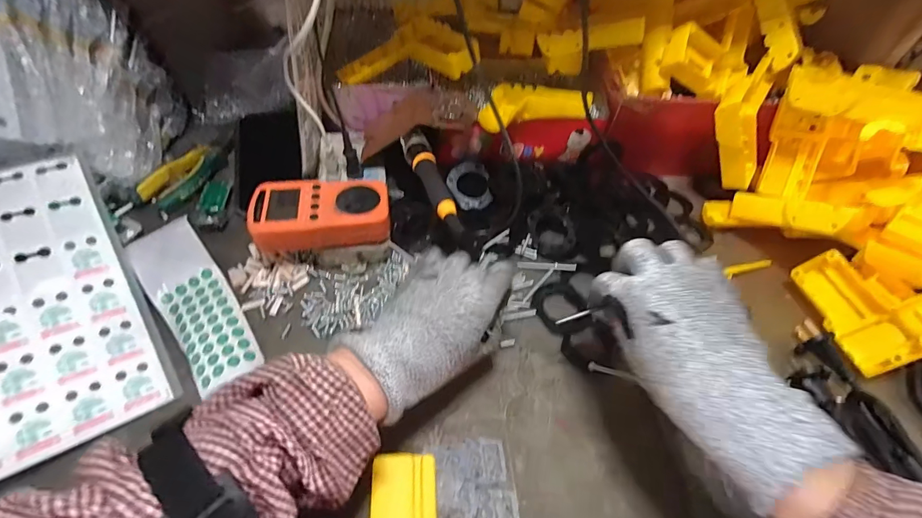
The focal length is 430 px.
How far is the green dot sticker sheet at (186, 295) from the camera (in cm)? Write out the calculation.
Edge pixels: (155, 229), (233, 378)
Physical size ~ 15.6 cm
Size in pixels = sqrt((233 - 155)**2 + (378 - 229)**2) = 168 px
Depth = focal length * physical size / size in pixels = 430 * 15.6 / 168 = 39.9 cm
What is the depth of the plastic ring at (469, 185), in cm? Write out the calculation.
Edge pixels: (469, 160), (469, 211)
Physical size ~ 5.9 cm
Size in pixels = 211 - 160 = 51 px
Depth = focal length * physical size / size in pixels = 430 * 5.9 / 51 = 49.7 cm
